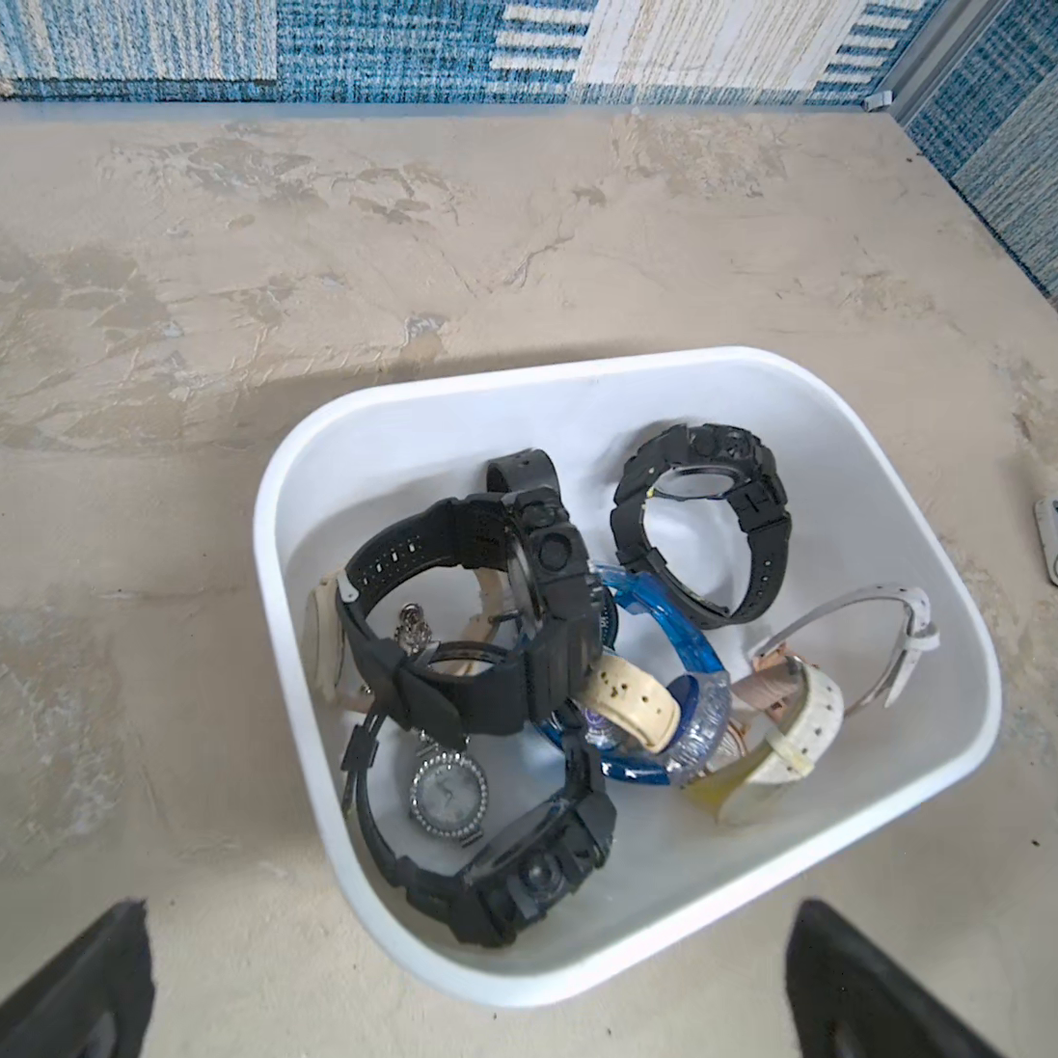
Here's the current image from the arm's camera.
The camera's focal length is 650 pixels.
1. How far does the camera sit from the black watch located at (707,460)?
254mm
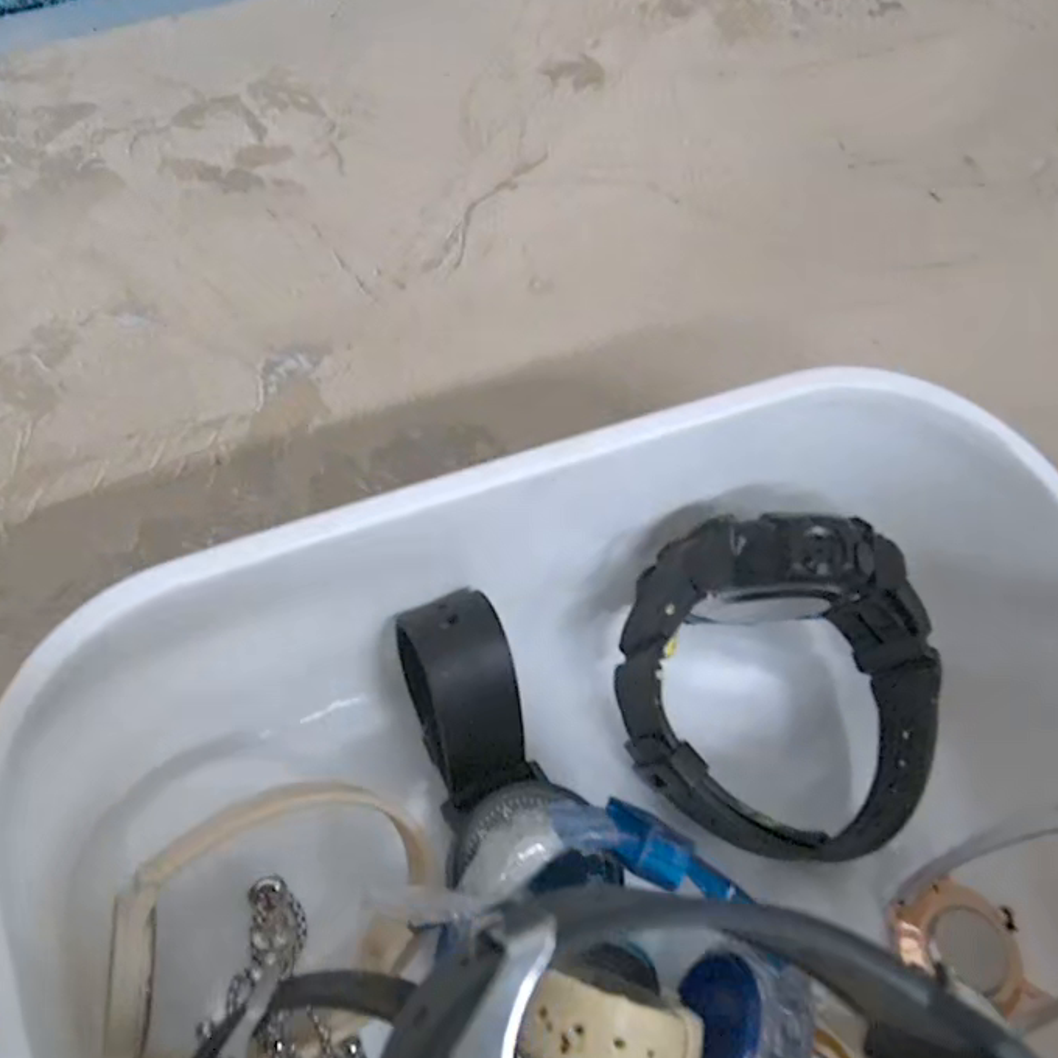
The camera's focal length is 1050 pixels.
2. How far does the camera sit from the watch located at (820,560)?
230mm
